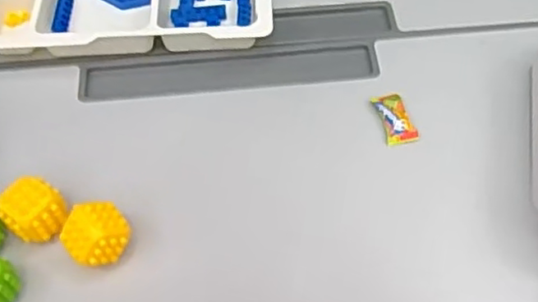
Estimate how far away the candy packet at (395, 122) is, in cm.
47.8
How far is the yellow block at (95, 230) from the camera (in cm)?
41.1
